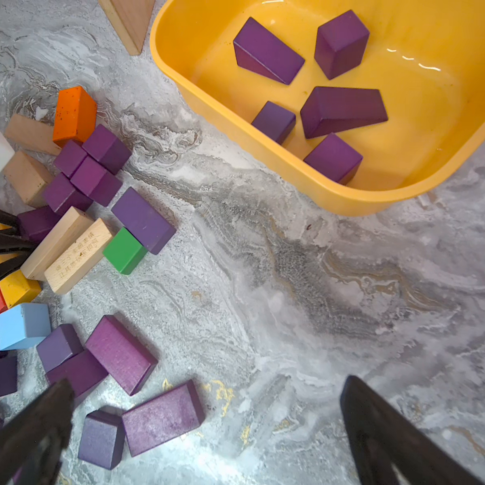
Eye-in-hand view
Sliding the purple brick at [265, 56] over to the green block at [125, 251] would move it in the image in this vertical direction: down.
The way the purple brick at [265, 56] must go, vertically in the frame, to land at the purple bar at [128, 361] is down.
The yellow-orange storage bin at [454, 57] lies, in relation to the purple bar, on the right side of it in the image.
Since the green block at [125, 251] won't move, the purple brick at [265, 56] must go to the left in the image to meet it.
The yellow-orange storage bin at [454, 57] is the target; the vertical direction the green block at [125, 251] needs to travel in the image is up.
